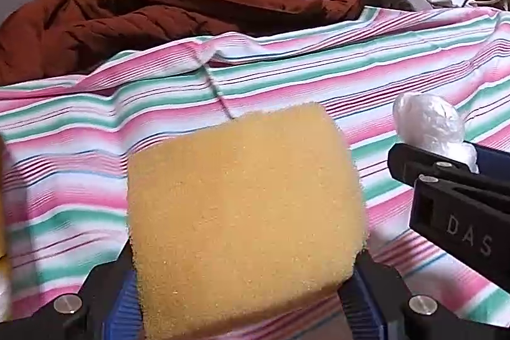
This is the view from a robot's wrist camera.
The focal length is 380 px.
- What's the grasp width for the yellow sponge (inches)?
- 2.5 in
- Please compare the striped cloth and the yellow sponge and say which is nearer to the camera.
- the yellow sponge
- How much distance lies between the yellow sponge located at (241, 223) and the striped cloth located at (471, 65), point to point (inches)?
- 19.2 in
